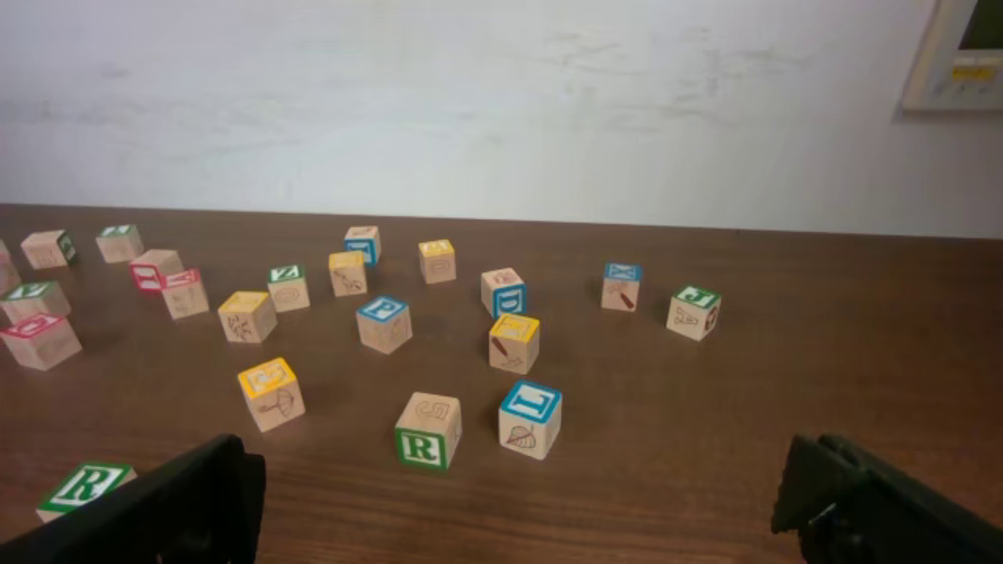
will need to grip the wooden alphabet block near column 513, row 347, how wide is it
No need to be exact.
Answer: The physical width of the wooden alphabet block near column 513, row 347 comes out to 0.04m.
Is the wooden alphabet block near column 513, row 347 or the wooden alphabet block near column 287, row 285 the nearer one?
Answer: Comparing the wooden alphabet block near column 513, row 347 and the wooden alphabet block near column 287, row 285, the smaller distance from the camera belongs to the wooden alphabet block near column 513, row 347.
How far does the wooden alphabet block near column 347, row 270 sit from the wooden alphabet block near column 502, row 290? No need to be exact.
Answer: A straight line from the wooden alphabet block near column 502, row 290 to the wooden alphabet block near column 347, row 270 would be 0.15m long.
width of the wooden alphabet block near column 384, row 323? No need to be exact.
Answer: The real width of the wooden alphabet block near column 384, row 323 is roughly 0.04m.
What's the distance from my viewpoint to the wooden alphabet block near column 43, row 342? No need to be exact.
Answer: The depth of the wooden alphabet block near column 43, row 342 is 0.38m.
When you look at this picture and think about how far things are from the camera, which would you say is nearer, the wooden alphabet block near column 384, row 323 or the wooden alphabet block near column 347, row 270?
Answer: Out of the wooden alphabet block near column 384, row 323 and the wooden alphabet block near column 347, row 270, closest to the camera is the wooden alphabet block near column 384, row 323.
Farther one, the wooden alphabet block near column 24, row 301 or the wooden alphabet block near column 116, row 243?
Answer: Measured from the camera, the farther of the wooden alphabet block near column 24, row 301 and the wooden alphabet block near column 116, row 243 is the wooden alphabet block near column 116, row 243.
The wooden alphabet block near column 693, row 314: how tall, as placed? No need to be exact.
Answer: The wooden alphabet block near column 693, row 314 stands 0.03m high.
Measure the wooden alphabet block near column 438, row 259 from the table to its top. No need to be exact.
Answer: As it sits, the wooden alphabet block near column 438, row 259 is 0.03m tall.
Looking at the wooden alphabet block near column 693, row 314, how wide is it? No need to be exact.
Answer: The true width of the wooden alphabet block near column 693, row 314 is 0.04m.
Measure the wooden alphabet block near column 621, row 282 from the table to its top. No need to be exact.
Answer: The wooden alphabet block near column 621, row 282 stands 0.03m high.
